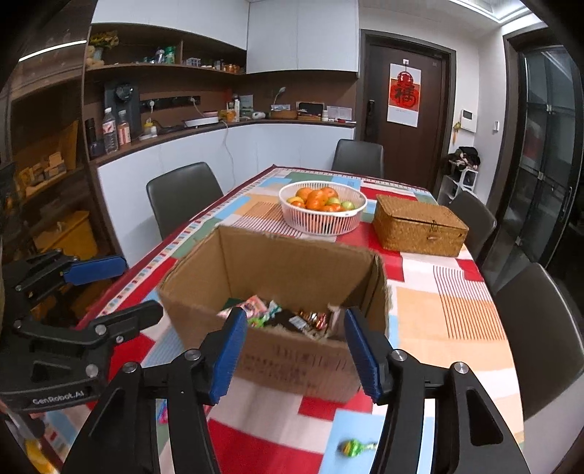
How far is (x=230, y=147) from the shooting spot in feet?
5.061

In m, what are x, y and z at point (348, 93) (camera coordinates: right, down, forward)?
(0.499, -1.489, 1.701)

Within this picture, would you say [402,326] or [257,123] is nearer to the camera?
[402,326]

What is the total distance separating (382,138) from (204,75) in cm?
183.6

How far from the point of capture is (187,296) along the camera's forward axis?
259 millimetres

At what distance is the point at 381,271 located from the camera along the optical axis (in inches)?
9.56

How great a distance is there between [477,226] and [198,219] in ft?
3.009

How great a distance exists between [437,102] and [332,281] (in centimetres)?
245.3

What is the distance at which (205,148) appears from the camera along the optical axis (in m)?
1.283

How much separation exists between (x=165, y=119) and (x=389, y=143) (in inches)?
82.66

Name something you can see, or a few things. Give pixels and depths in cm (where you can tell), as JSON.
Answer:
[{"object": "wicker box", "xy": [419, 227], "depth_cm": 48.9}, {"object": "open cardboard box", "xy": [292, 360], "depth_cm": 18.9}, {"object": "green lollipop", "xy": [352, 447]}]

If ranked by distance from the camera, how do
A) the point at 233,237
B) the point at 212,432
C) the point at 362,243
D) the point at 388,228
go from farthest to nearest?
the point at 362,243 → the point at 388,228 → the point at 233,237 → the point at 212,432

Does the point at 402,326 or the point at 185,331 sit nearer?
the point at 185,331

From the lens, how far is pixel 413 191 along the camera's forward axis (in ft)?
3.177

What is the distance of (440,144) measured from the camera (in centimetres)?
176.1

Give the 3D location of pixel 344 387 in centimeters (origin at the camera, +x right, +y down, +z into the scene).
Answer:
(5.2, 14.4, 20.2)

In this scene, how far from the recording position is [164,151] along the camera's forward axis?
961mm

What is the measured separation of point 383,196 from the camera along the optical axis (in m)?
0.597
